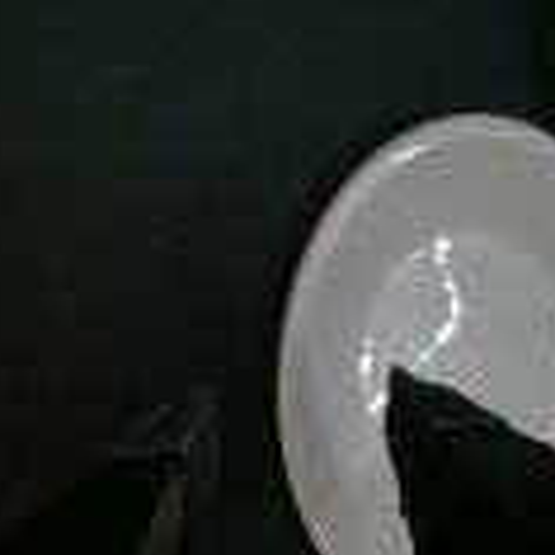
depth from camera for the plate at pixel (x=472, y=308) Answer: 18.5 cm
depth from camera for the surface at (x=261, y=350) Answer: 17.7 cm
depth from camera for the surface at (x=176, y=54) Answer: 17.3 cm
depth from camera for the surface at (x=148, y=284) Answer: 17.2 cm
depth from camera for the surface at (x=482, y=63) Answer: 18.7 cm
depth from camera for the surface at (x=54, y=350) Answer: 16.9 cm
